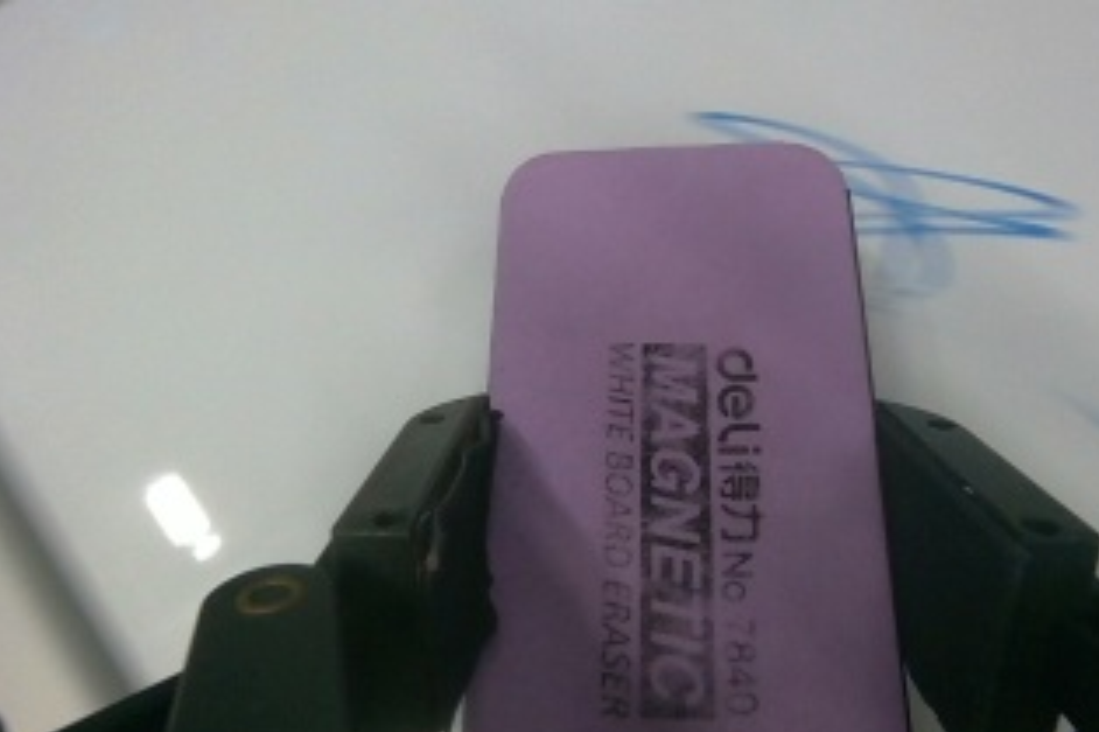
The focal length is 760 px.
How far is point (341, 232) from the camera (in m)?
0.147
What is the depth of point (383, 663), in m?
0.071
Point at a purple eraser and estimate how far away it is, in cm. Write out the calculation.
Pixel: (687, 712)
Edge pixels: (495, 492), (876, 492)
Span in pixels = 876 - 495 = 381 px
Actual span ≈ 4.3 cm
Depth = focal length · actual span / span in pixels = 760 · 4.3 / 381 = 8.6 cm
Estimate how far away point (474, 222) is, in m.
0.145
